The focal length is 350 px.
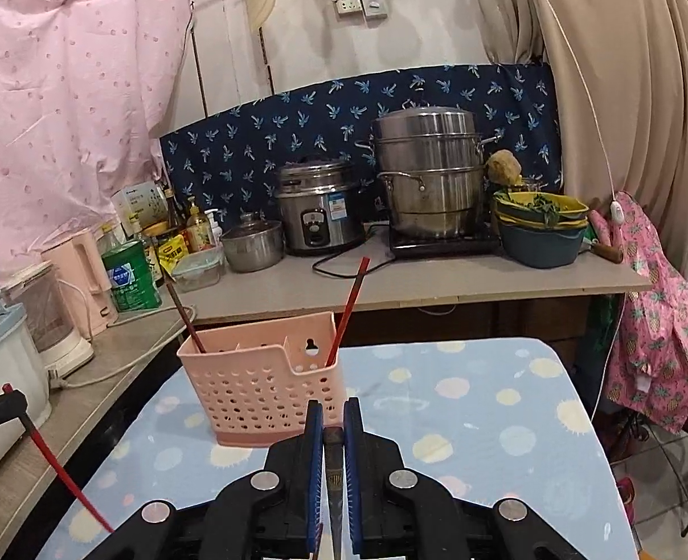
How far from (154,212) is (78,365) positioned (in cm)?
76.5

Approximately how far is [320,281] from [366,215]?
0.50m

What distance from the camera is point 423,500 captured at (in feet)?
0.20

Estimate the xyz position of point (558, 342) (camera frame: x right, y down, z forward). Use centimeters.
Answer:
(55.6, 14.4, 78.3)

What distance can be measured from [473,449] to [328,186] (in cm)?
76.1

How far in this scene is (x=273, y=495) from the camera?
0.06 m

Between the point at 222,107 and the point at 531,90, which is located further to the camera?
the point at 222,107

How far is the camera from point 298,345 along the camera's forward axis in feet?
1.40

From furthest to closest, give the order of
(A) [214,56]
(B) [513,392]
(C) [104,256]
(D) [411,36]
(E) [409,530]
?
(A) [214,56] → (D) [411,36] → (C) [104,256] → (B) [513,392] → (E) [409,530]

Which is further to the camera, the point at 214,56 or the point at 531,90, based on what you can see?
the point at 214,56

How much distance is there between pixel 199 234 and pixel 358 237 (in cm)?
53.0

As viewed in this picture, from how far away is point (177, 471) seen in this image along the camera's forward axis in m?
0.37

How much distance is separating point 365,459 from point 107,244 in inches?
45.93

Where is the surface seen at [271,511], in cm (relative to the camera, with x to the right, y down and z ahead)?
(-1.5, 4.8, 6.2)

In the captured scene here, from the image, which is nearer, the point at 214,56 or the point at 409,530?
the point at 409,530

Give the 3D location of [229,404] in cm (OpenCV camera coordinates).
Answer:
(-13.8, 14.6, 38.9)

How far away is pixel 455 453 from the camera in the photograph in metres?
0.35

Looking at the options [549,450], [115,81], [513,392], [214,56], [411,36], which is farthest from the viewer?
[214,56]

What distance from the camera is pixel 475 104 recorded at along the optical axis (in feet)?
3.34

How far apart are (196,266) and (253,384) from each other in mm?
614

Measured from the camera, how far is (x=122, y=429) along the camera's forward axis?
19.40 inches

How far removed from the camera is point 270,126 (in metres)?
1.13

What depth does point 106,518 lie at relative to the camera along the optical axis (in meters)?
0.29
